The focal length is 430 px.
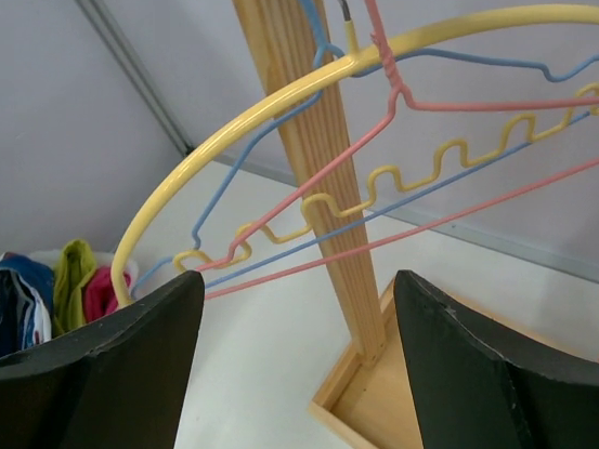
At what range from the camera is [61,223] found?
31.95 inches

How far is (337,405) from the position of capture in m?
0.575

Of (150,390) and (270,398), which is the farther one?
(270,398)

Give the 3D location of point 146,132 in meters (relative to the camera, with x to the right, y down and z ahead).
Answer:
(-0.324, -0.196, 0.904)

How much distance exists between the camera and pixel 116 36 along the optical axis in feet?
2.489

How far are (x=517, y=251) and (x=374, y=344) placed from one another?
0.278 meters

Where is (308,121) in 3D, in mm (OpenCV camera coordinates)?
(5, -60, 246)

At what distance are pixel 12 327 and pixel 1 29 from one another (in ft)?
1.435

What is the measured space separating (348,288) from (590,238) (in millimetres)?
390

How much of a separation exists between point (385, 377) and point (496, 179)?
1.022 ft

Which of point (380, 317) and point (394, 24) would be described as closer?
point (394, 24)

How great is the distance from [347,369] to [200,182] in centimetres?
51.9

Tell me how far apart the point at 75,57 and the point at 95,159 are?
0.188m

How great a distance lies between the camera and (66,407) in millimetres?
65

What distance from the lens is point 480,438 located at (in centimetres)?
7.8

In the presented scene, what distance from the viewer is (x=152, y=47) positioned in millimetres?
747

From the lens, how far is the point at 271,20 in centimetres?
19.6

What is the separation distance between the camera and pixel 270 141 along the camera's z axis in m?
0.791

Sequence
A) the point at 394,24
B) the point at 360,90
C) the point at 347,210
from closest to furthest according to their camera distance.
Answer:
the point at 347,210 → the point at 394,24 → the point at 360,90

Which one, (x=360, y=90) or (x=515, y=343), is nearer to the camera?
(x=515, y=343)

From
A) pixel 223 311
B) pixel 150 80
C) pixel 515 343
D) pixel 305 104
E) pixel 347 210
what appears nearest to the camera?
pixel 515 343

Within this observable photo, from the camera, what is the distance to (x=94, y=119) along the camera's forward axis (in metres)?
0.798

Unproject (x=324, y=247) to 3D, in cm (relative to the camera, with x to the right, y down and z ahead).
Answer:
(2.0, 1.8, 34.6)
